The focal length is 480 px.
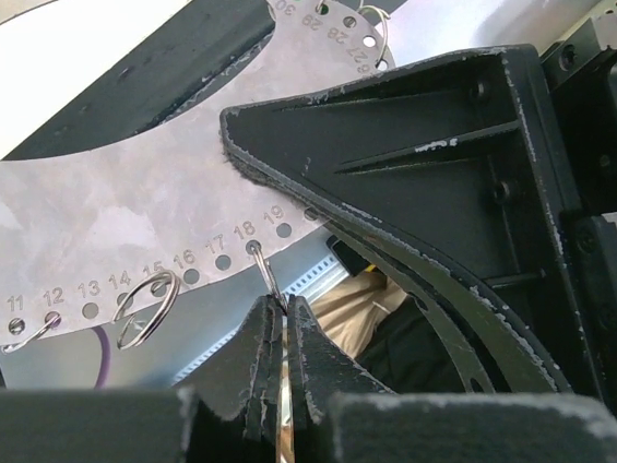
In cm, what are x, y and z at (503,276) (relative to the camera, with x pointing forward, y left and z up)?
(12.3, -5.0, -1.2)

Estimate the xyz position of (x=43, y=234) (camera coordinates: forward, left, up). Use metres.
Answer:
(0.146, 0.084, -0.001)

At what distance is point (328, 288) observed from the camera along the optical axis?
31.32 inches

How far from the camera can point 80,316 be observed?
13.7 centimetres

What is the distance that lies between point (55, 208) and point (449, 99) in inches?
4.95

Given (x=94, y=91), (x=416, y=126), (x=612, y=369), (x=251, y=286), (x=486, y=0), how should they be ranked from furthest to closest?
1. (x=251, y=286)
2. (x=486, y=0)
3. (x=94, y=91)
4. (x=416, y=126)
5. (x=612, y=369)

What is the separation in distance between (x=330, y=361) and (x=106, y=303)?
81 millimetres

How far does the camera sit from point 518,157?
124 mm

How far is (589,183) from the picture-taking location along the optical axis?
0.125m

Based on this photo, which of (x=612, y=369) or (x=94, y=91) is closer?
(x=612, y=369)

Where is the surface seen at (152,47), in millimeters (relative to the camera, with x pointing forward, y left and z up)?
(313, 104, 122)

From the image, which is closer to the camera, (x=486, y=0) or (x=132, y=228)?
(x=132, y=228)

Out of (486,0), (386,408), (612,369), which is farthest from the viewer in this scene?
(486,0)

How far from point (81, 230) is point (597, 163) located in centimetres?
14.7

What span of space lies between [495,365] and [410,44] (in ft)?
1.337

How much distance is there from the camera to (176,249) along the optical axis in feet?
0.461

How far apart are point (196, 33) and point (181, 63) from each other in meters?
0.023

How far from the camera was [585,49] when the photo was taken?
0.117 meters

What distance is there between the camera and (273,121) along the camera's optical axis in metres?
0.134

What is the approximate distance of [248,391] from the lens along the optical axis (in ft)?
0.236

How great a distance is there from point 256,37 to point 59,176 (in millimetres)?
242

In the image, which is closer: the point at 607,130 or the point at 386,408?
the point at 386,408

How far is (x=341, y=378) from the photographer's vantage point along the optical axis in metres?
0.080
